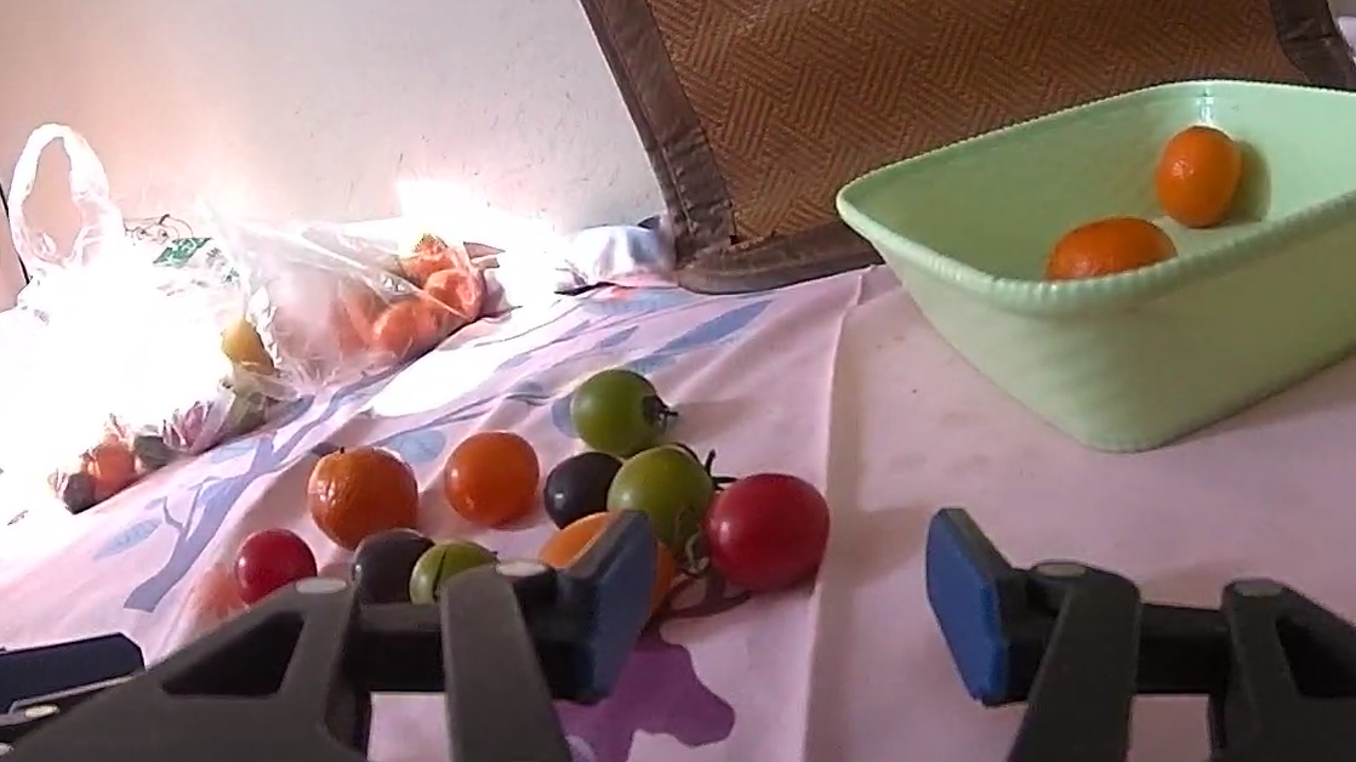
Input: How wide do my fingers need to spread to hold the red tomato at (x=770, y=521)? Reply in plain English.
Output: The real-world width of the red tomato at (x=770, y=521) is close to 0.028 metres.
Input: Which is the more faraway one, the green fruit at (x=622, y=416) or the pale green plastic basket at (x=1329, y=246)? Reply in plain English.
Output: As for the green fruit at (x=622, y=416) and the pale green plastic basket at (x=1329, y=246), the farther away is the green fruit.
